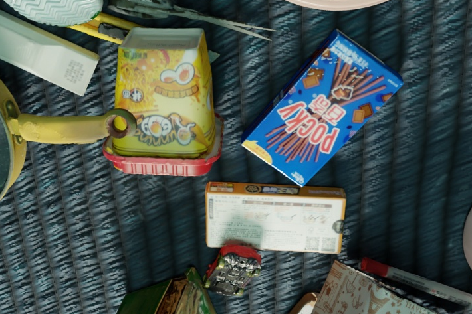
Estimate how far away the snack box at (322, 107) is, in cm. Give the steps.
Edge pixels: (370, 52), (271, 167)
True size ≈ 15.7 cm
Size in pixels = √((370 - 271)² + (167 - 52)²) = 152 px
Focal length ≈ 610 px
Depth = focal length × true size / size in pixels = 610 × 15.7 / 152 = 63.0 cm
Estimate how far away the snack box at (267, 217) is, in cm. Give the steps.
Edge pixels: (205, 214), (343, 221)
True size ≈ 15.7 cm
Size in pixels = √((343 - 205)² + (221 - 214)²) = 138 px
Depth = focal length × true size / size in pixels = 610 × 15.7 / 138 = 69.4 cm
